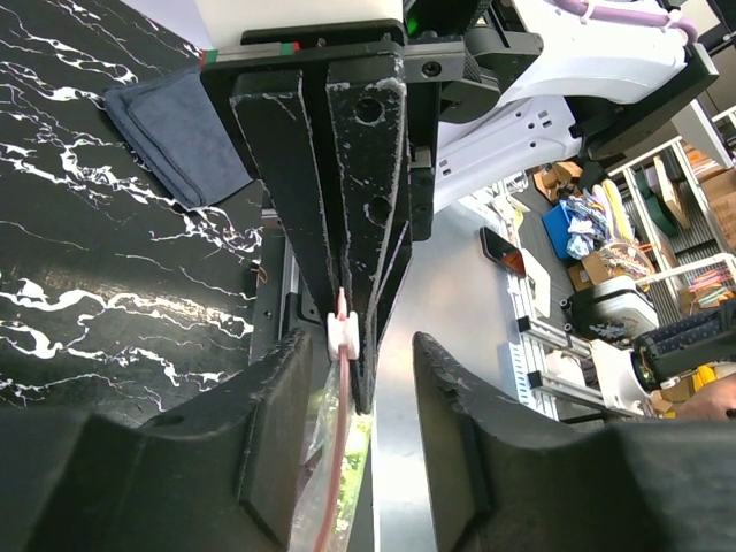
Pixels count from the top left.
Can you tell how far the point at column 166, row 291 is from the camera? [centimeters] 44.0
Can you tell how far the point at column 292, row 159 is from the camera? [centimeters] 13.6
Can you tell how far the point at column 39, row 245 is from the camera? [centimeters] 38.2
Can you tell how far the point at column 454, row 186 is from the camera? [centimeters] 46.6
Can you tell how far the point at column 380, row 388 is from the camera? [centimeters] 57.4
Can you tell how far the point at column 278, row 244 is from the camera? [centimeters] 56.0
